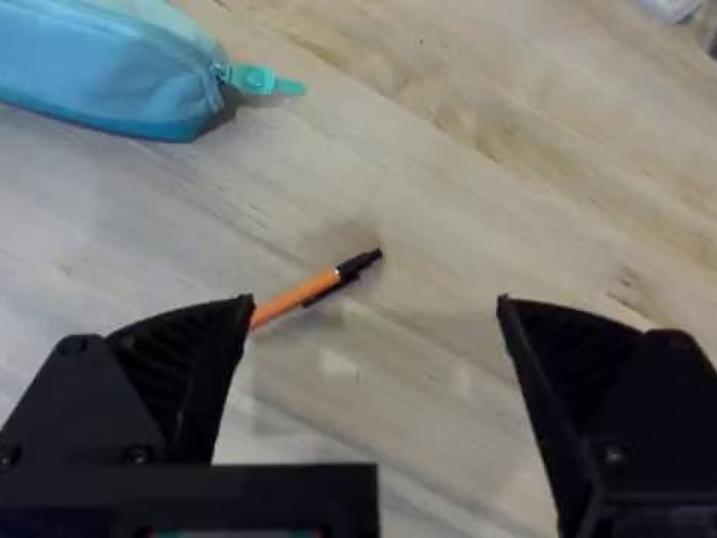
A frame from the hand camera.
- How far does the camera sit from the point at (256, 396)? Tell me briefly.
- Depth: 36.7 centimetres.
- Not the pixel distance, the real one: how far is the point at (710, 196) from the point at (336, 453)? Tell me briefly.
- I get 33.3 centimetres.
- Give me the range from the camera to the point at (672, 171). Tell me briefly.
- Its depth is about 40.3 centimetres.
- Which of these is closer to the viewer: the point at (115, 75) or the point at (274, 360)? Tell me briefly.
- The point at (115, 75) is the nearer one.
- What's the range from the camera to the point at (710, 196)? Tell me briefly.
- It's about 40.4 centimetres away.
